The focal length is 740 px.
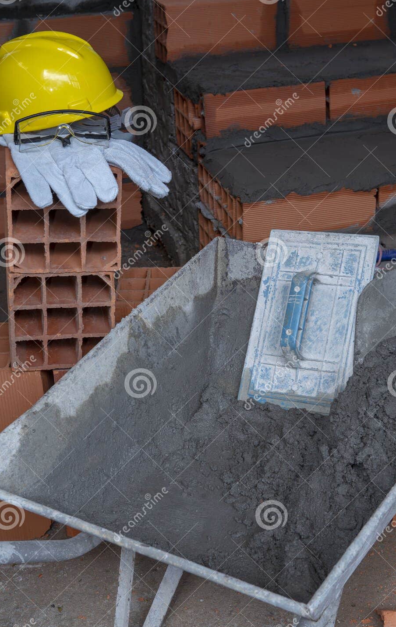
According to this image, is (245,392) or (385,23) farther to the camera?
(385,23)

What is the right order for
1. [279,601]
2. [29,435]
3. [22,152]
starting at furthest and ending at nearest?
[22,152] > [29,435] > [279,601]

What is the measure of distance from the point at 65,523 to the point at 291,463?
121 cm

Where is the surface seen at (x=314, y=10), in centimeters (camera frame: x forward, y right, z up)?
(556, 88, 227)

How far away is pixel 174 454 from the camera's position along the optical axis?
333 centimetres

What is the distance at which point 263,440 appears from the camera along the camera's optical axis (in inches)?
134

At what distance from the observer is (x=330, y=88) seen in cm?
516

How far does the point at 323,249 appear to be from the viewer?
3727 mm

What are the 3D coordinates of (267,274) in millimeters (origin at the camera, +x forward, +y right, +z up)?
(3755, 354, 198)

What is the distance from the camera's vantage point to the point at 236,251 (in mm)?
3812

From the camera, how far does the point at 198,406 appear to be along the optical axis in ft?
11.7

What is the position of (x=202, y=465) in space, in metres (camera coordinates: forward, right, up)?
(3.30, 0.02, -0.69)

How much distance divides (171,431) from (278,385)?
590mm

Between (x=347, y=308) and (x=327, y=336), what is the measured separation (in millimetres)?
172

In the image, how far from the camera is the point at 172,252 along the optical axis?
6139mm

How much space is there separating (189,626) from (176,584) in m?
0.44

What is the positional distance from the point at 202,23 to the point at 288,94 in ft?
3.03

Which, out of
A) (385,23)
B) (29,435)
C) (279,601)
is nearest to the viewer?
(279,601)

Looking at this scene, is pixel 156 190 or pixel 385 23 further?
pixel 385 23

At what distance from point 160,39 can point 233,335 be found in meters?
2.99

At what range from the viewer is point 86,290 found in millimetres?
3507

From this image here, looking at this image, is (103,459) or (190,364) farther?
(190,364)

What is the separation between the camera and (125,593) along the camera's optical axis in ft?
9.05
